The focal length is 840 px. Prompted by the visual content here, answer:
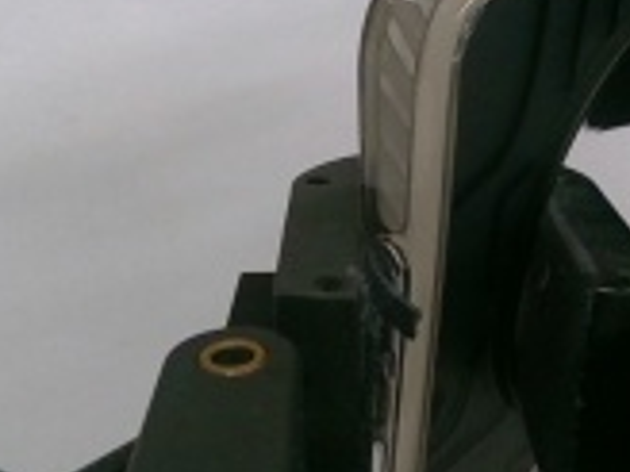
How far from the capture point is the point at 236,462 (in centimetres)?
6.1

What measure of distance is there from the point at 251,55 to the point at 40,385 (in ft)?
0.496

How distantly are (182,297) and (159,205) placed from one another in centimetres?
3.4

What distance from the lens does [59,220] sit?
0.257m

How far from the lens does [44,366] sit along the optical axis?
0.230 m

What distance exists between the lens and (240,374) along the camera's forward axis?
71 millimetres

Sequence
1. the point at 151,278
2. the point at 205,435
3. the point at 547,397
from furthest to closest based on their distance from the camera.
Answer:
the point at 151,278, the point at 547,397, the point at 205,435

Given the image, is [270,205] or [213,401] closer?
[213,401]

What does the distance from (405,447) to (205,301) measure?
170 millimetres

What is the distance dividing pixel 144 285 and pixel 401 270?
17.9cm

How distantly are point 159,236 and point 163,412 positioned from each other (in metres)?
0.200

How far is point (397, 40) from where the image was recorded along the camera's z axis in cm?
7.6

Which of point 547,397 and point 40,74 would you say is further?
point 40,74

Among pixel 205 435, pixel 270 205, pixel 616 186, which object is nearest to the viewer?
pixel 205 435

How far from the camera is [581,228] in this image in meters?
0.083

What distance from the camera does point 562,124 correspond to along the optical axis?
0.277 feet

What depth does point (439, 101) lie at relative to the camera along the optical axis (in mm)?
74

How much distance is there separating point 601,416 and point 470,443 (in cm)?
2.0

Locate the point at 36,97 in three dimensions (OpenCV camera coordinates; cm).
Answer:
(-9.3, -4.6, 28.1)

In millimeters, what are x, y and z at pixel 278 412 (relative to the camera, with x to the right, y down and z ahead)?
(-3, 14, 66)

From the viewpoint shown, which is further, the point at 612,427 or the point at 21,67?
the point at 21,67

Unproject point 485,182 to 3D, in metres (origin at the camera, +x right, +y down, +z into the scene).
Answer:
(0.017, -0.005, 0.080)

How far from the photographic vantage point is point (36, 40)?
0.295 m
